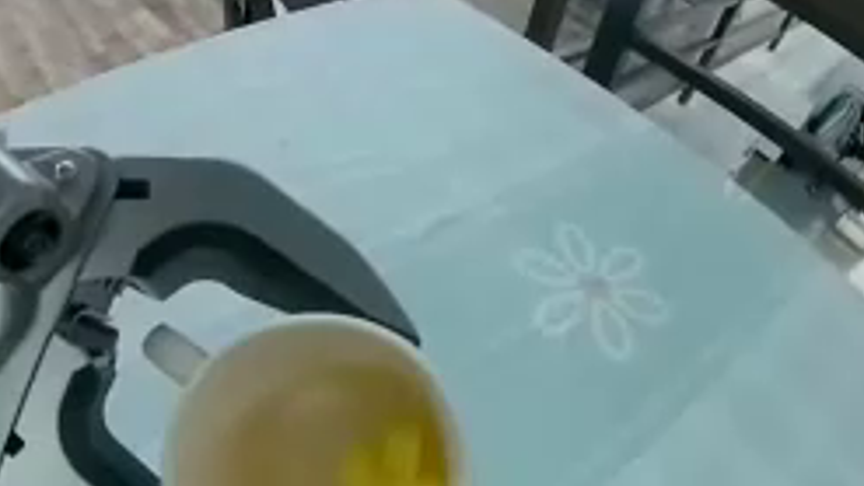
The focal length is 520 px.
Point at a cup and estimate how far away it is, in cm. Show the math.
Pixel: (271, 410)
Edges: (167, 443), (453, 418)
Apparent size = √((453 − 167)² + (443 − 418)²) = 287 px
Physical size ≈ 7.7 cm
Distance = focal length × physical size ÷ apparent size = 520 × 7.7 ÷ 287 = 14.0 cm
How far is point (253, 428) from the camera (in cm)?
14.4
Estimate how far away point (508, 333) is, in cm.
45.2
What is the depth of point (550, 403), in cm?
41.6
